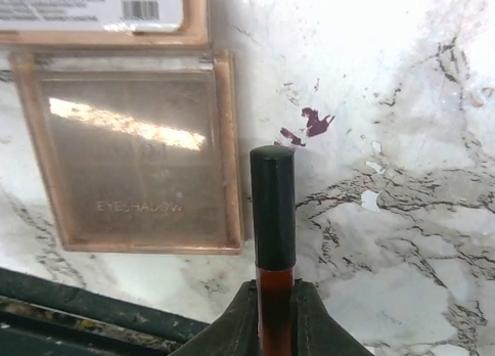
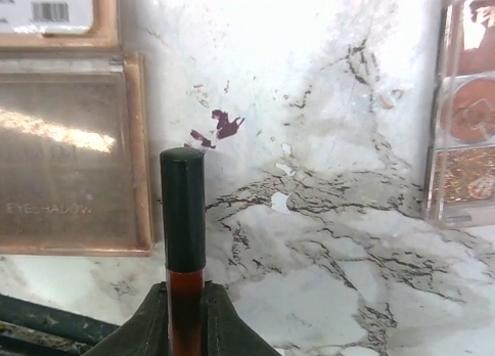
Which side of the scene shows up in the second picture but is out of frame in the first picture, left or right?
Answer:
Right.
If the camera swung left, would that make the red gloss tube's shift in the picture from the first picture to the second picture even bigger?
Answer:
No.
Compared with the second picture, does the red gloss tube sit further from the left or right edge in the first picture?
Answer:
Left.
